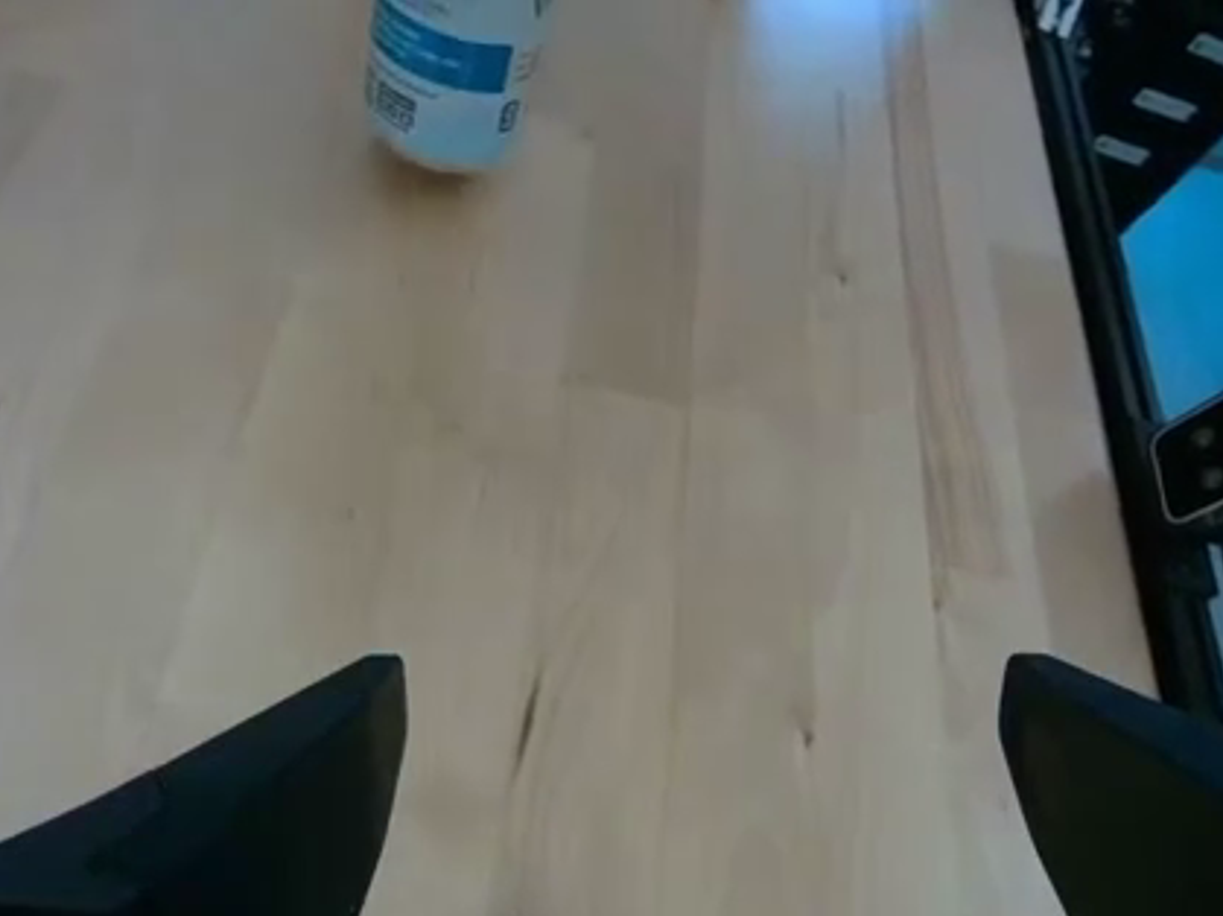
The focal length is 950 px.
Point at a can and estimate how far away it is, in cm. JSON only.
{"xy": [453, 39], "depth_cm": 29.5}
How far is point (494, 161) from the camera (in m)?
0.338
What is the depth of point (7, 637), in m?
0.241
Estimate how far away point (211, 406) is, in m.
0.286
